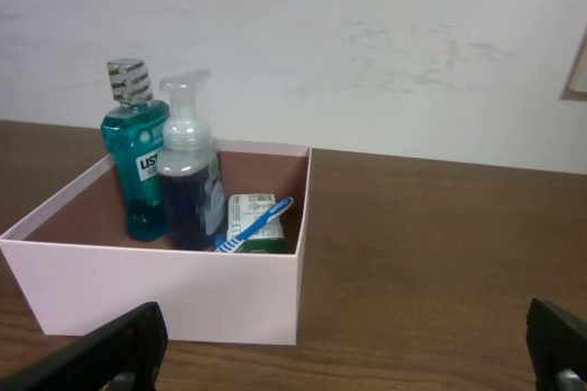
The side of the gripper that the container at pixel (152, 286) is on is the left.
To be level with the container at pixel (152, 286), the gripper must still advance 4.9 inches.
